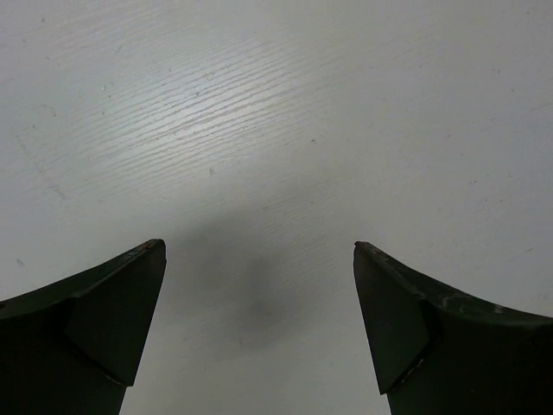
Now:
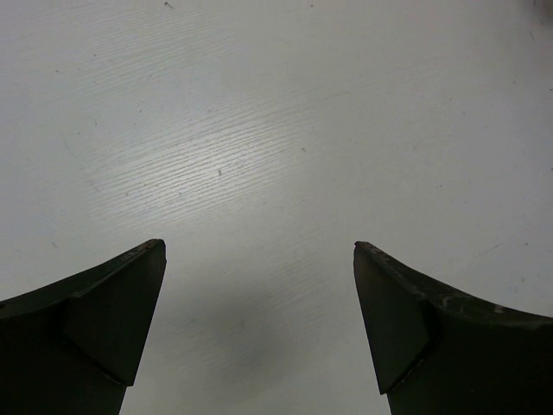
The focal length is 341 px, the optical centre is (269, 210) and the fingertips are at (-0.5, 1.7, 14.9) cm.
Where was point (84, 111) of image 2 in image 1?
[37, 97]
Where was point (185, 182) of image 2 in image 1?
[170, 185]
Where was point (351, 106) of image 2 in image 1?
[375, 84]
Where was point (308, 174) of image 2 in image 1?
[319, 171]
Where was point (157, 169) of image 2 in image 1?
[136, 170]
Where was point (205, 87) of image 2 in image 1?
[190, 62]
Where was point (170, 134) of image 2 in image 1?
[149, 125]
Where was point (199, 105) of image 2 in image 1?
[183, 87]
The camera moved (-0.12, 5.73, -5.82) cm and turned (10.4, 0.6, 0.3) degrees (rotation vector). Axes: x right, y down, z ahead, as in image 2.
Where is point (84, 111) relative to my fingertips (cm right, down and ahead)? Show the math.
Match in image 1: (37, 97)
Lens distortion: small
Corrected for the turn = (37, 97) rotated by (-10.4, -0.6, -0.3) degrees = (41, 163)
Parallax in y = 163 - 111 = 52 px
Pixels from centre = 163 - 210 = -47 px
Depth = (focal length * move down - pixels from centre * move ahead) / parallax = (341 * 5.73 - (-47) * (-5.82)) / 52 = (1953.93 - 273.54) / 52 = 1680.39 / 52 = 32.3 cm
Right of the camera ≈ -17.8 cm
Down from the camera ≈ -9.6 cm
From the fingertips = (right, down, depth) - fingertips = (-17.8, -9.6, 32.3) - (-0.5, 1.7, 14.9) = (-17.3, -11.3, 17.4) cm
If I closed now, would that point be between the fingertips? no
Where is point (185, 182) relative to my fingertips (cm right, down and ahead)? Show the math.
Match in image 1: (170, 185)
Lens distortion: small
Corrected for the turn = (170, 185) rotated by (-10.4, -0.6, -0.3) degrees = (166, 248)
Parallax in y = 248 - 182 = 66 px
Pixels from centre = 248 - 210 = 38 px
Depth = (focal length * move down - pixels from centre * move ahead) / parallax = (341 * 5.73 - 38 * (-5.82)) / 66 = (1953.93 - (-221.16)) / 66 = 2175.09 / 66 = 33.0 cm
Right of the camera = (x - centre x) * depth / focal length = (185 - 269) * 33.0 / 341 = -8.1 cm
Down from the camera = (y - centre y) * depth / focal length = (182 - 210) * 33.0 / 341 = -2.7 cm
From the fingertips = (right, down, depth) - fingertips = (-8.1, -2.7, 33.0) - (-0.5, 1.7, 14.9) = (-7.6, -4.4, 18.1) cm
If I closed now, would that point be between the fingertips? no
